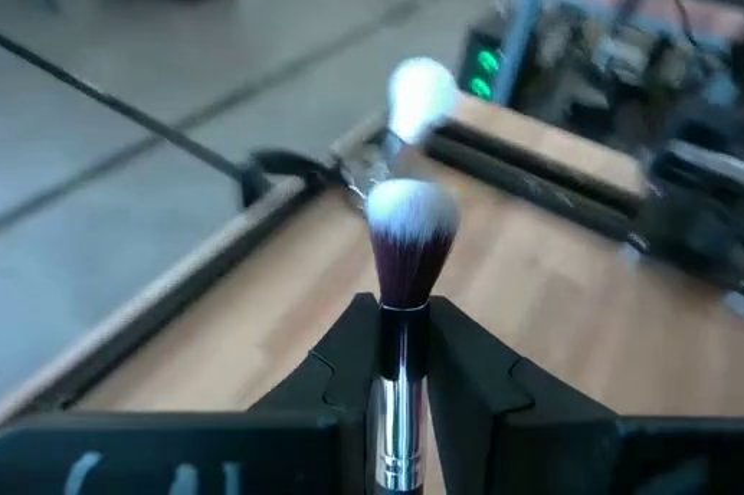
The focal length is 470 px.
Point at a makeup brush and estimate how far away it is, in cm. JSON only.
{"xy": [422, 82], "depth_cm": 41.7}
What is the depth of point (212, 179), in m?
1.815
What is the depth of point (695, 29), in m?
1.155
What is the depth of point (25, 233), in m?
1.542
